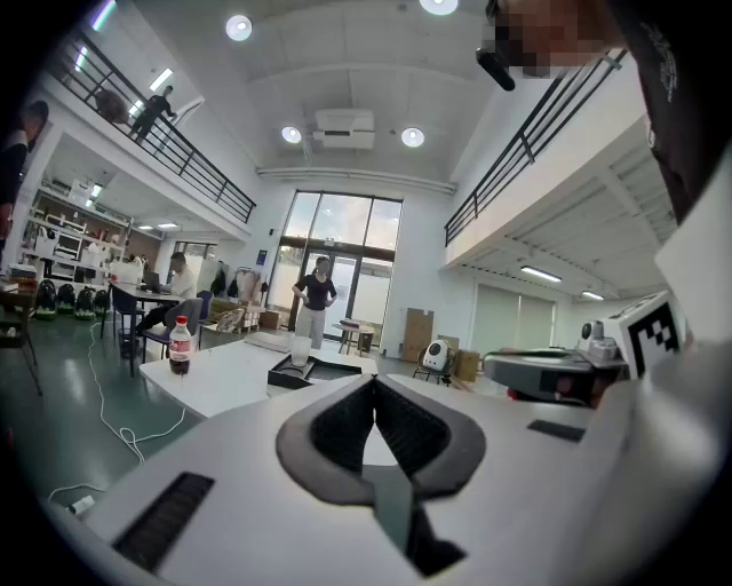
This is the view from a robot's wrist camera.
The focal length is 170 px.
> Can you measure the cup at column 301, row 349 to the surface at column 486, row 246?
~3.37 m
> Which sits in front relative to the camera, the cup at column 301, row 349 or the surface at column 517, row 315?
The cup at column 301, row 349
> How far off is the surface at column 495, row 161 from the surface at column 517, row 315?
~4.24 m
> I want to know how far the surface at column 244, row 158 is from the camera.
~3.52 m
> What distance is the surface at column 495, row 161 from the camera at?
~2.12 m
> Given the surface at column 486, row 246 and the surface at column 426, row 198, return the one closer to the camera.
The surface at column 486, row 246
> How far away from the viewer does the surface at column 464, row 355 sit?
~1.94 m
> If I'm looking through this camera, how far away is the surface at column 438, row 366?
~2.04 m
